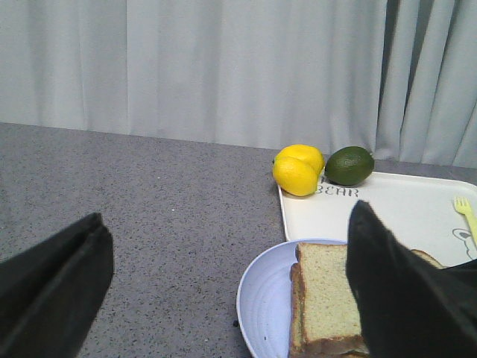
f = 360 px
the lemon @ <294, 174> distance from viewpoint = 572mm
the lemon @ <294, 174> est. width = 74mm
more distant: the bread @ <325, 328> or the plate @ <264, 294> = the plate
